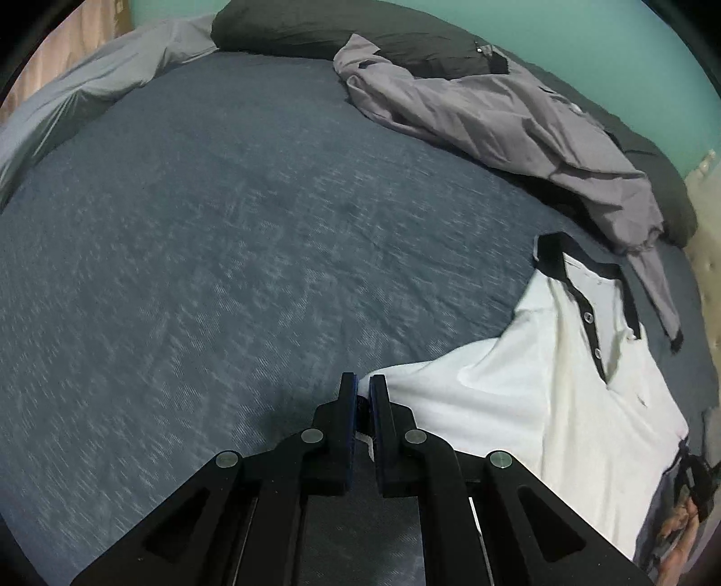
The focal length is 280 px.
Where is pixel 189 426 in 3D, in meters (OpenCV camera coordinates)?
(-0.107, 0.074, 0.139)

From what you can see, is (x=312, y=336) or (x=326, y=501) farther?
(x=312, y=336)

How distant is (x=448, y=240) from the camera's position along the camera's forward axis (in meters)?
0.26

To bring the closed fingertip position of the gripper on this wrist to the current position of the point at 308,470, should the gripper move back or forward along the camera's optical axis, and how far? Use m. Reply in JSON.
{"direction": "back", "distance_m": 0.066}

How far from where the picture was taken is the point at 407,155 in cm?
31.6

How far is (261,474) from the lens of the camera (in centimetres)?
6.2

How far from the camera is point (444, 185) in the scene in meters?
0.30

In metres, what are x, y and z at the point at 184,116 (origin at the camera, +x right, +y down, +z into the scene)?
(-0.263, -0.285, 0.281)

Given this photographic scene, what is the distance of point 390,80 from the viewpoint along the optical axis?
31.7 centimetres

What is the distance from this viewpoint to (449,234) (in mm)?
262

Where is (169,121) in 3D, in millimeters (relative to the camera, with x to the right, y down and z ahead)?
(-280, -272, 267)

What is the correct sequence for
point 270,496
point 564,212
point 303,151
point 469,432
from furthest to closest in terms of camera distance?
point 564,212, point 303,151, point 469,432, point 270,496

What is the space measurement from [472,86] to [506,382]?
1.662 ft

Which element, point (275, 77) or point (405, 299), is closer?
point (405, 299)

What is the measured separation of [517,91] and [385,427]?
514mm

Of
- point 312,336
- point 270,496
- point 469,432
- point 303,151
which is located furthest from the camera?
point 303,151

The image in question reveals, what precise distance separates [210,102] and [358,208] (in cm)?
34.9

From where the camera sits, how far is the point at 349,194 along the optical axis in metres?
0.26

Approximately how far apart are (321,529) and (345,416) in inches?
4.49

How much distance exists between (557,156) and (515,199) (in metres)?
0.11

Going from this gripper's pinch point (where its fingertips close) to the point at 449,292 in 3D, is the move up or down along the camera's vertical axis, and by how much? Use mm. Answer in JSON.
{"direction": "up", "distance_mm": 48}

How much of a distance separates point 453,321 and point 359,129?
296mm

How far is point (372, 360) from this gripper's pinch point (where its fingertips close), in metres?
0.06

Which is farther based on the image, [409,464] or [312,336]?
[312,336]

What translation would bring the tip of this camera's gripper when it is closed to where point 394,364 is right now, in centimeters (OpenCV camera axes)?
(2.4, 0.5, 5.9)

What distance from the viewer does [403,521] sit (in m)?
0.14

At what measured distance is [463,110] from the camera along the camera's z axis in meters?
0.28
